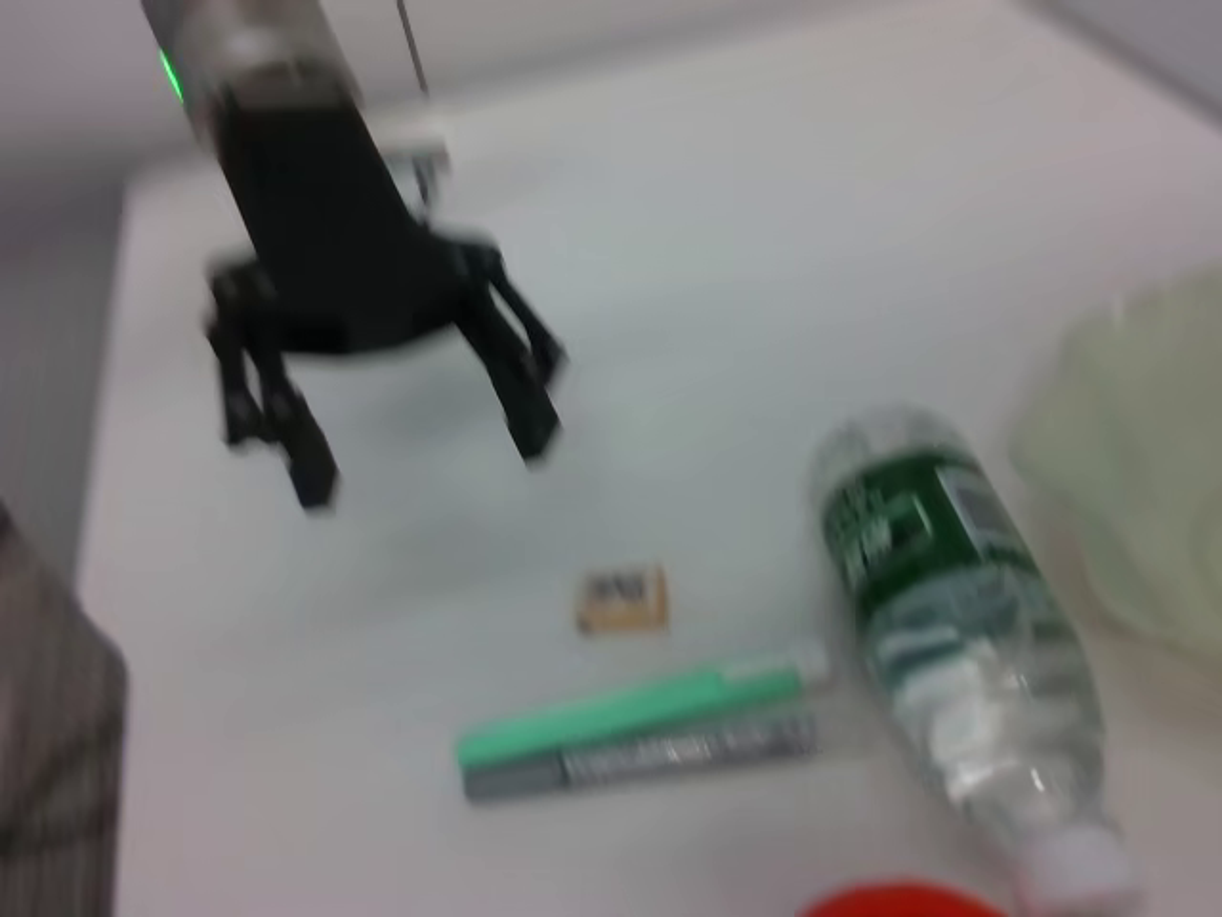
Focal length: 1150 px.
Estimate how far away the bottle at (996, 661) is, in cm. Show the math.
Actual size ≈ 5.9 cm
Endpoints: (893, 716), (1069, 624)
Size in the image = √((1069 - 893)² + (716 - 624)²) = 199 px
Distance = focal length · actual size / size in the image = 1150 · 5.9 / 199 = 34.1 cm
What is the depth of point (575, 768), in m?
0.378
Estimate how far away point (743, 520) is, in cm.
47.0
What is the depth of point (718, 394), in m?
0.538
